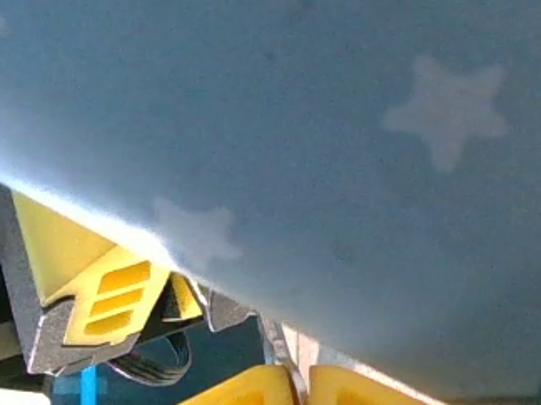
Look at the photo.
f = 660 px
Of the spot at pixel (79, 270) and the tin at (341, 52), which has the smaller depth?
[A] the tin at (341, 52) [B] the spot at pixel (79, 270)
A

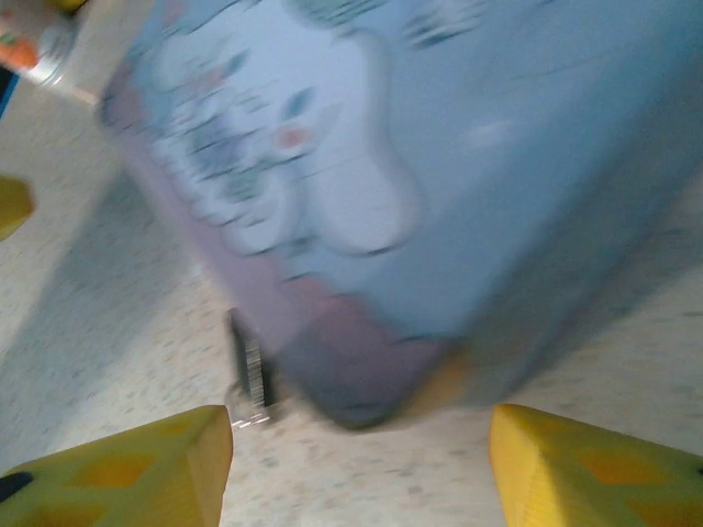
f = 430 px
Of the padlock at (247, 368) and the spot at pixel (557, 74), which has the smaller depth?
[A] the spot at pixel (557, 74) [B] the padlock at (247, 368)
A

